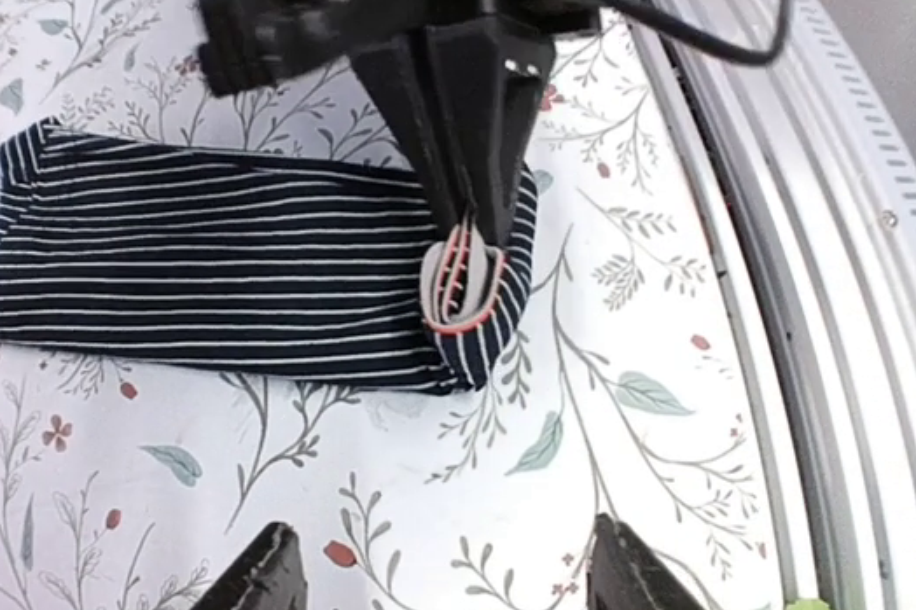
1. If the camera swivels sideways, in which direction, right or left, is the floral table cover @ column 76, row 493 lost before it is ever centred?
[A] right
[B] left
[A]
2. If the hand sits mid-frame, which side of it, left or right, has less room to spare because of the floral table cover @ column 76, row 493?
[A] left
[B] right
[A]
